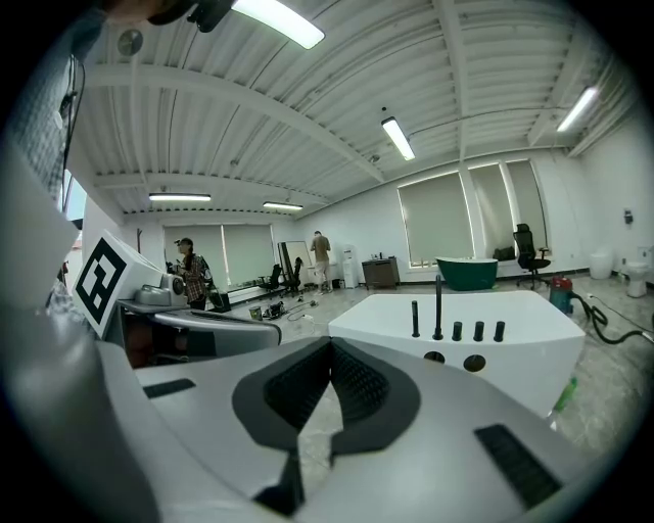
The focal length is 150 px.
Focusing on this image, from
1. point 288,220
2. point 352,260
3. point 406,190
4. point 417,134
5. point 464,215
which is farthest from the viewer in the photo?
point 288,220

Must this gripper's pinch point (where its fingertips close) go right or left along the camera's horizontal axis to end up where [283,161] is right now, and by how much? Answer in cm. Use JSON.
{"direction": "left", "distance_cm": 88.0}

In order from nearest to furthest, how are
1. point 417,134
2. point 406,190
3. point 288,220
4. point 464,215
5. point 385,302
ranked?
point 385,302
point 417,134
point 464,215
point 406,190
point 288,220

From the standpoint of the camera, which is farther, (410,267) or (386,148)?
(410,267)

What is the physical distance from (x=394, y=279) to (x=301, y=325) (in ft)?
8.195

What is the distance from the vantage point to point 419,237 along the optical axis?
3.646 meters

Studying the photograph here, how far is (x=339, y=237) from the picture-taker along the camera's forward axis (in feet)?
16.599

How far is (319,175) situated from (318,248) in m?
2.015

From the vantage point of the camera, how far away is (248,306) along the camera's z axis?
13.303 feet

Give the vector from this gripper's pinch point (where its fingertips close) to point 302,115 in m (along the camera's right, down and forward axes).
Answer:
(-0.345, -1.936, 1.474)

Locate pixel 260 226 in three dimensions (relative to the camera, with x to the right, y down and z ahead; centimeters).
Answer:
(-259.0, -119.7, 536.9)

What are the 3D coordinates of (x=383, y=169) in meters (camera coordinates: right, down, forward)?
(1.360, -2.252, 3.437)

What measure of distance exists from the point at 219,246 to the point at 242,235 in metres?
0.890

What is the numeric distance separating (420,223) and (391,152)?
1.881m

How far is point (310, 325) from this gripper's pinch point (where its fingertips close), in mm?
2597

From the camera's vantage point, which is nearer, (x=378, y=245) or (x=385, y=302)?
(x=385, y=302)

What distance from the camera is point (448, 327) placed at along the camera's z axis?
71.2 cm

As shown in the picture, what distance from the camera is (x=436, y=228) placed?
334.3 cm

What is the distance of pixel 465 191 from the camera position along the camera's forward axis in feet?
8.963

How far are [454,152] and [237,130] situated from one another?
165.98 inches

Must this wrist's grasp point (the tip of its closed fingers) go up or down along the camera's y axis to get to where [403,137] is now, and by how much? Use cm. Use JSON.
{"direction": "up", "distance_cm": 183.9}

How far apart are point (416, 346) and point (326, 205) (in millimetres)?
5016

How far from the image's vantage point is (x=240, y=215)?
472.5 centimetres

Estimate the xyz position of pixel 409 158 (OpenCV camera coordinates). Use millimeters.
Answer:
(1490, -1867, 2395)

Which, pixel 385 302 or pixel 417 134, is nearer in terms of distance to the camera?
pixel 385 302

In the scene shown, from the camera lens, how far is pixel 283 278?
17.512 feet

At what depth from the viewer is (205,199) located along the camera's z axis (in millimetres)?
2546
